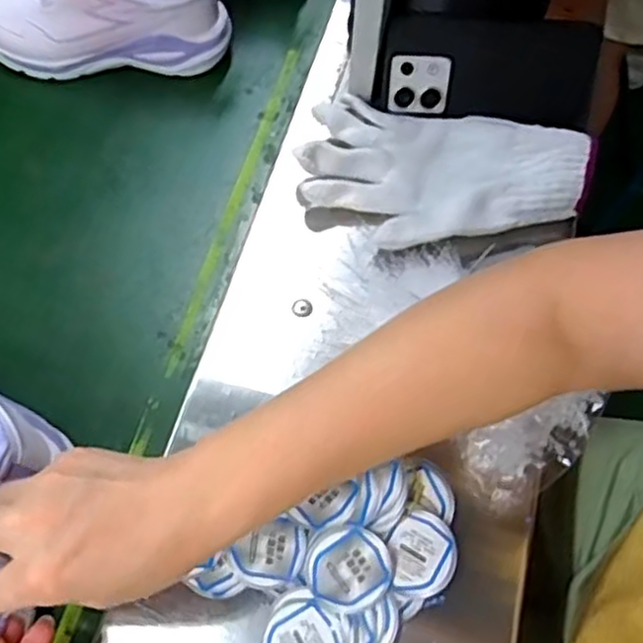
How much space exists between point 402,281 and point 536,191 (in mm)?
120

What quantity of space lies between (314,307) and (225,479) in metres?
0.187

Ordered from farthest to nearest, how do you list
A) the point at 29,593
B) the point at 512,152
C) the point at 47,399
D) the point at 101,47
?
1. the point at 101,47
2. the point at 512,152
3. the point at 47,399
4. the point at 29,593

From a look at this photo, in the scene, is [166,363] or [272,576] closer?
[272,576]

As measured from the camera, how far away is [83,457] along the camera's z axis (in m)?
0.345

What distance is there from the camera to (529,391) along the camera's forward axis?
0.359 m

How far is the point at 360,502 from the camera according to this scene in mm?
405

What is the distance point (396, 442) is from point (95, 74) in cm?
45.2

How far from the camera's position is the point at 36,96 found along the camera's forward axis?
61.3 centimetres

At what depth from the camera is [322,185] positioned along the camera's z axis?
1.704ft

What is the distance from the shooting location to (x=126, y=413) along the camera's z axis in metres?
0.485

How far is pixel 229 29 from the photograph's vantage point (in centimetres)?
62.1

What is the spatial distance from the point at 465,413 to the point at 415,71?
12.00 inches

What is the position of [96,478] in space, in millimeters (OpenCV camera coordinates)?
(-109, 76, 338)

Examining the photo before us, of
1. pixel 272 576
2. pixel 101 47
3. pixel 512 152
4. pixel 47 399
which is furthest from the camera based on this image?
pixel 101 47

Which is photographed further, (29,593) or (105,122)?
(105,122)

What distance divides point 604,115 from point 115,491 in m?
1.029

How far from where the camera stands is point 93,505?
32.6 cm

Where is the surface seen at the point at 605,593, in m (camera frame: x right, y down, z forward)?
(0.155, 0.148, 0.381)

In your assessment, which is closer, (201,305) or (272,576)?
(272,576)

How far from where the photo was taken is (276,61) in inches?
25.06

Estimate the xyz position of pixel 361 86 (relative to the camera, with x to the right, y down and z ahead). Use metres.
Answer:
(0.033, -0.189, 0.568)

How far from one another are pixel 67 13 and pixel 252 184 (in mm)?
203
